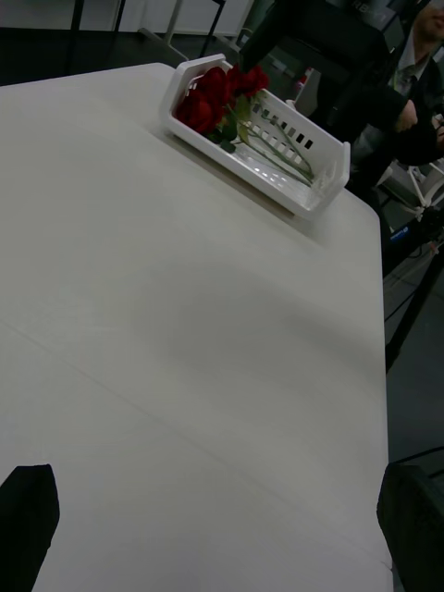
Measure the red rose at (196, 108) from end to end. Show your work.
Actual span ≈ 7.5 cm
Endpoints: (184, 100), (217, 124)
Span in the image = √((217 - 184)² + (124 - 100)²) = 41 px
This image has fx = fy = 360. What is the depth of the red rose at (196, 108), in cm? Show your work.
Depth = focal length · actual span / span in the image = 360 · 7.5 / 41 = 65.9 cm
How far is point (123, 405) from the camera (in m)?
0.324
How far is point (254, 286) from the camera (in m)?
0.526
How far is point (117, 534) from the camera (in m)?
0.261
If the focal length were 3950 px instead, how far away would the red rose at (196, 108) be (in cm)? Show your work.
Depth = focal length · actual span / span in the image = 3950 · 7.5 / 41 = 722.6 cm
